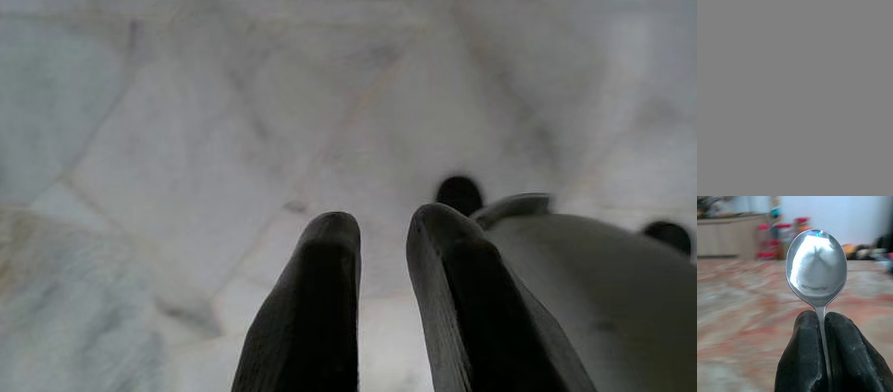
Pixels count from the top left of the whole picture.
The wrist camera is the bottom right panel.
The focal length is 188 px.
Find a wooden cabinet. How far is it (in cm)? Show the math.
Pixel: (699, 240)
Opposite edges: (708, 219), (708, 257)
Apparent span = 257 − 219 = 38 px
True span ≈ 16.0 cm
Depth = focal length × true span ÷ apparent span = 188 × 16.0 ÷ 38 = 79.2 cm
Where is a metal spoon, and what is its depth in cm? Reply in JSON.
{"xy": [816, 266], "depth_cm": 12.3}
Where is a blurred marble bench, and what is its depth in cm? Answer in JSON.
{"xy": [712, 317], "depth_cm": 36.9}
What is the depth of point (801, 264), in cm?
12.3
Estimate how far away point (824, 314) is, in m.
0.11
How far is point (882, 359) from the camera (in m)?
0.07
